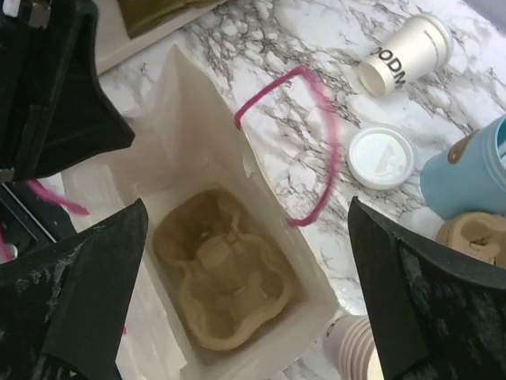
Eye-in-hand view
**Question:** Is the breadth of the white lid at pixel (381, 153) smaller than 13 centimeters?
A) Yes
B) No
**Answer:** A

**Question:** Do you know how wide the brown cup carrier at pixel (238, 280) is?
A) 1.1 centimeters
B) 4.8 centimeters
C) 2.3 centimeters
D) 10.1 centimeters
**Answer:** D

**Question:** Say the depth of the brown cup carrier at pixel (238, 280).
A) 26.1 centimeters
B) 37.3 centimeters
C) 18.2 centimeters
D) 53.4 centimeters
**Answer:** B

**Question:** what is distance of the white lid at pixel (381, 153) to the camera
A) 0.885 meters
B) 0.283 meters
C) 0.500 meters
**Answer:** C

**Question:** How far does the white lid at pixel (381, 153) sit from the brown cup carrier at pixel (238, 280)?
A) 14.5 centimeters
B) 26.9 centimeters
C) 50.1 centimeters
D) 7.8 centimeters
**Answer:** B

